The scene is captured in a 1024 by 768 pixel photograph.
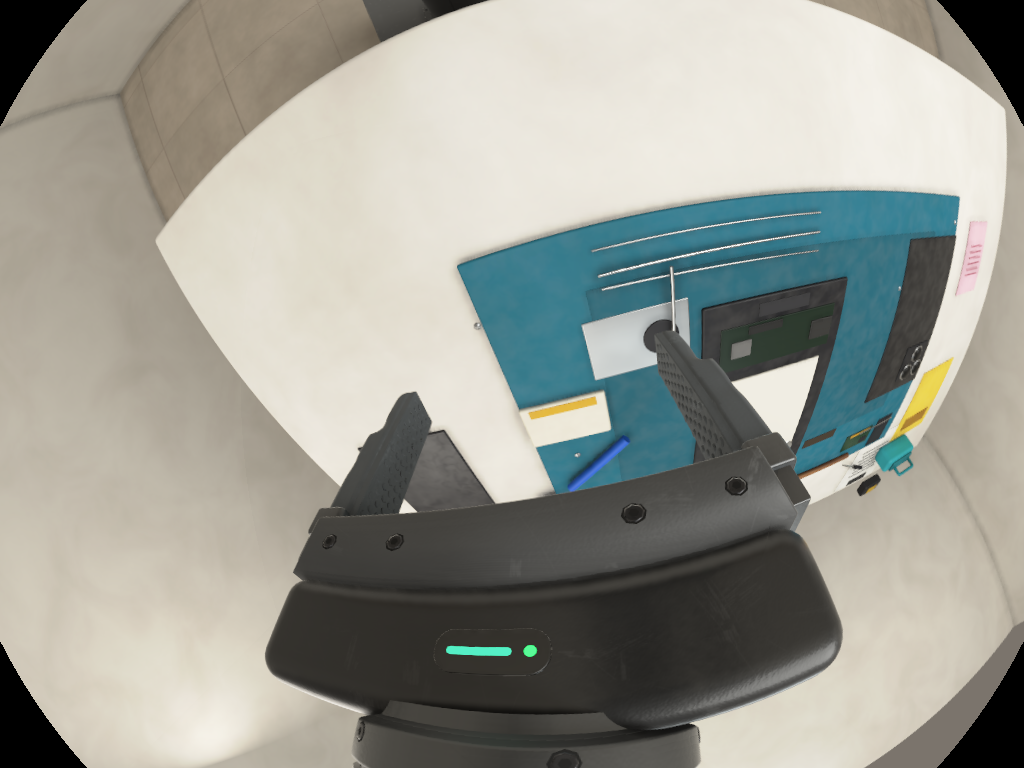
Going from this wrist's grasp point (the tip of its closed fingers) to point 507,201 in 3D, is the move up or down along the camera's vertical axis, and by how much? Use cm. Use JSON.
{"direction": "up", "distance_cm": 26.9}

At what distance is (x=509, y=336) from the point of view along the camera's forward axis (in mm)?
601

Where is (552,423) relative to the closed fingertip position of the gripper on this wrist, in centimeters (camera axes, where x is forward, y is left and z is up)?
(56.6, -7.5, -8.4)

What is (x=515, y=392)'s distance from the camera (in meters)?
0.682

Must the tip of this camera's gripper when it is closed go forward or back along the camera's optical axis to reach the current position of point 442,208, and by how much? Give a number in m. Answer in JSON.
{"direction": "forward", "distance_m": 0.315}

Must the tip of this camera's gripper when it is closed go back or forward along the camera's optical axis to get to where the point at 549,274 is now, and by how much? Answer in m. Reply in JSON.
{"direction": "forward", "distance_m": 0.372}

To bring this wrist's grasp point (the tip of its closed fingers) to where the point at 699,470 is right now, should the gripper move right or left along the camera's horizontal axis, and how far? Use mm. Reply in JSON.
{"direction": "right", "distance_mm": 27}

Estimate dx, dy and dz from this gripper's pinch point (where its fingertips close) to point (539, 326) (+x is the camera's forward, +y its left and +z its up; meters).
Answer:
(0.433, -0.037, 0.098)

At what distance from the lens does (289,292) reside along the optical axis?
21.53 inches

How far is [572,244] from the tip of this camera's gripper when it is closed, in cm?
40.8

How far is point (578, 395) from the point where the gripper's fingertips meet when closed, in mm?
540

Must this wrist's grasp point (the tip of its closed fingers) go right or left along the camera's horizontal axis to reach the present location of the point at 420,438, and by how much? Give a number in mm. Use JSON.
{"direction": "left", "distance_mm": 52}

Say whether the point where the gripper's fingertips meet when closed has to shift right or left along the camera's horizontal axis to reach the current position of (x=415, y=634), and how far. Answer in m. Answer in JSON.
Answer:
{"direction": "left", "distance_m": 0.027}

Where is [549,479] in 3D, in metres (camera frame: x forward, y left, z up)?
(0.890, -0.100, -0.254)

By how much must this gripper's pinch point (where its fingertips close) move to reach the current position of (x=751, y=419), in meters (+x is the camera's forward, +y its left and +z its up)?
(-0.074, -0.056, -0.011)

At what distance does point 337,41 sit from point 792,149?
1369 millimetres

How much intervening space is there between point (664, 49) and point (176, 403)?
1953 mm

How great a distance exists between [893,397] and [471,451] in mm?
1484

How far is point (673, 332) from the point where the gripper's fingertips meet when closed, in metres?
0.064

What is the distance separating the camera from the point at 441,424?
0.760m
